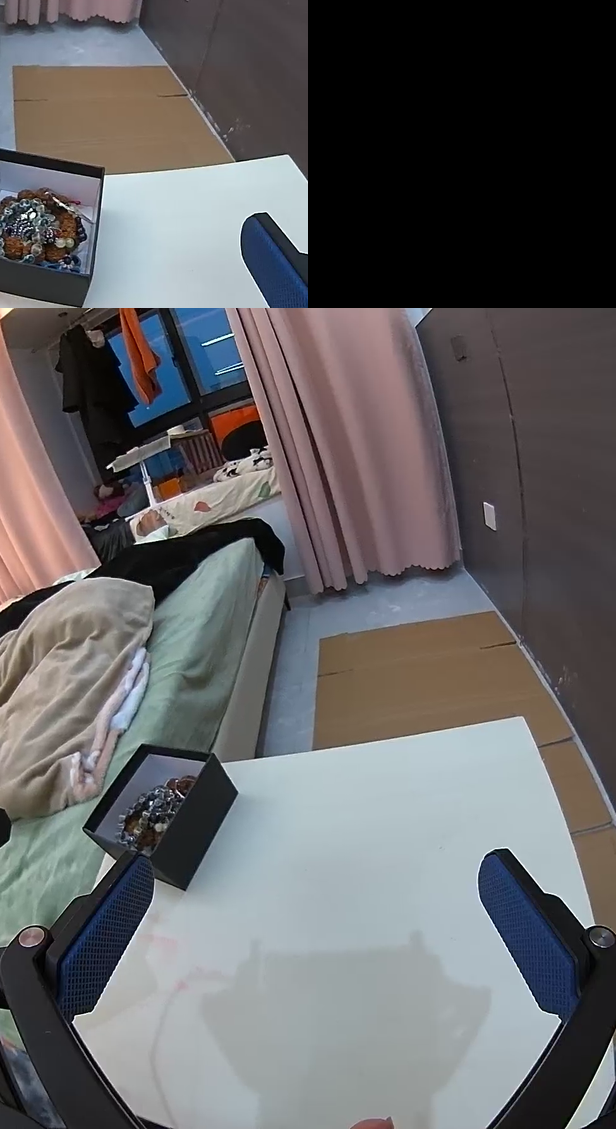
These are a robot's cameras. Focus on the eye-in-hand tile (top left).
farther from camera (the spot at pixel (x=189, y=116) vs the spot at pixel (x=260, y=252)): The spot at pixel (x=189, y=116).
the spot at pixel (x=149, y=24) depth value: 172.4 centimeters.
Euclidean the black open box at (x=24, y=272)–the spot at pixel (x=108, y=57): 138.7 centimeters.
farther of the black open box at (x=24, y=272) and the spot at pixel (x=128, y=217): The spot at pixel (x=128, y=217).
the spot at pixel (x=266, y=251) distance to camera: 9.9 centimeters.
